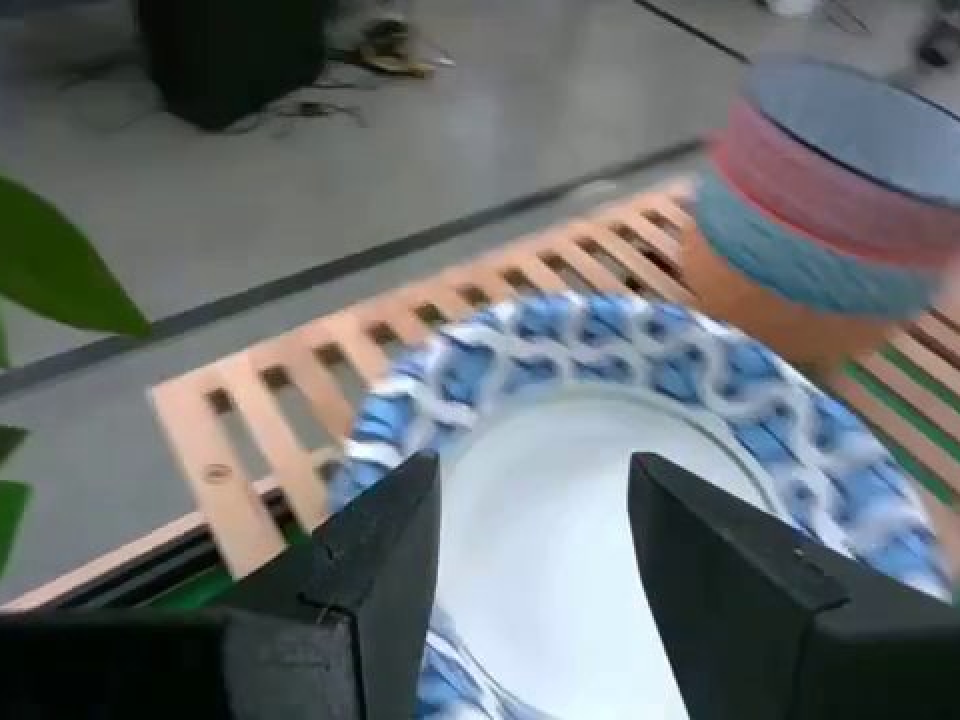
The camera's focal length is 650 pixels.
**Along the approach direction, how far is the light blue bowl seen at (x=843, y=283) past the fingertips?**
0.153 m more.

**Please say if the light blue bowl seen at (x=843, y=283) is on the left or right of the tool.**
I'd say right.

